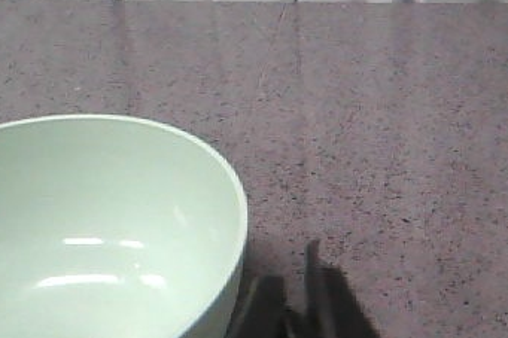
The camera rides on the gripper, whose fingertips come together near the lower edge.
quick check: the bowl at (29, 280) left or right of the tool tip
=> left
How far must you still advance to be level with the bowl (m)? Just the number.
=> 0.251
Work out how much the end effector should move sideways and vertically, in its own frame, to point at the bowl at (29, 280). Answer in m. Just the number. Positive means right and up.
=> [-0.147, -0.149]
